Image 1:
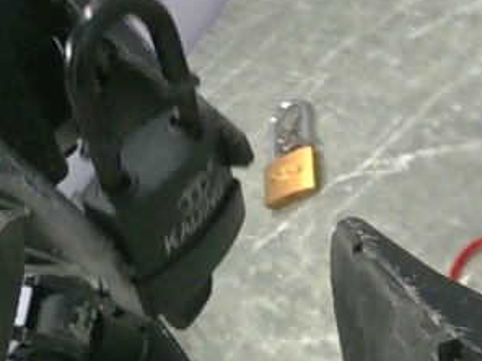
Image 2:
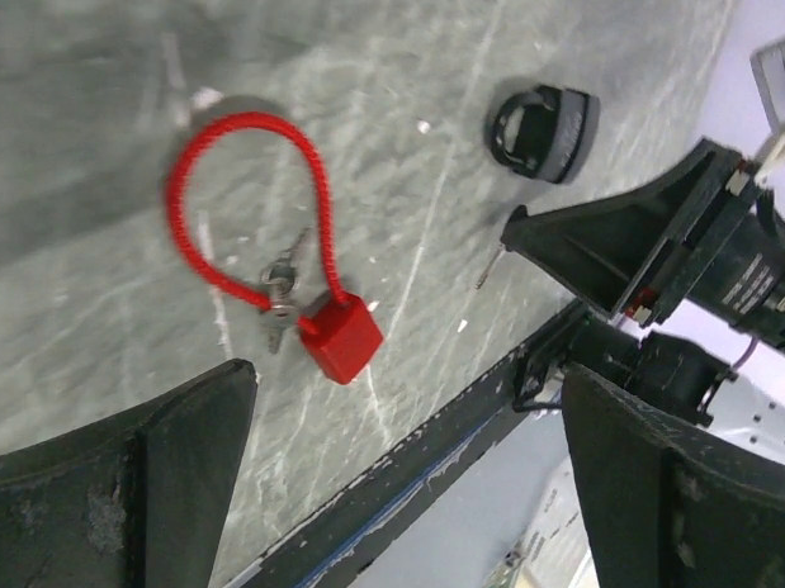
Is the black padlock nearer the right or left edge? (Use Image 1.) left
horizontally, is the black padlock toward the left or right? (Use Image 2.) right
